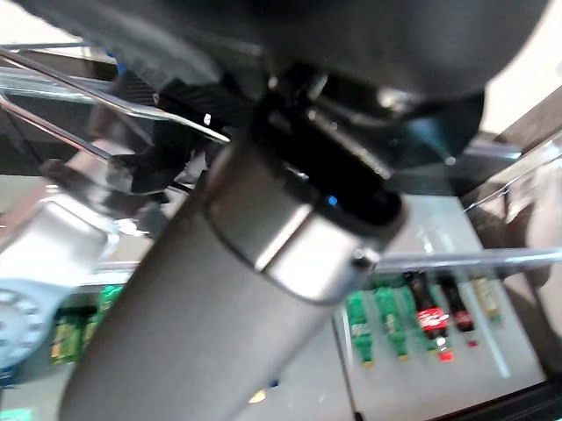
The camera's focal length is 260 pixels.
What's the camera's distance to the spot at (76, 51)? around 604 mm
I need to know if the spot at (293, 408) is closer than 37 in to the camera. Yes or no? yes
